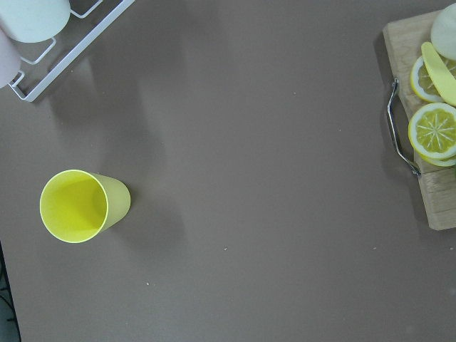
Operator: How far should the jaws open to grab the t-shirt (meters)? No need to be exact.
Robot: The camera can't see the t-shirt from here.
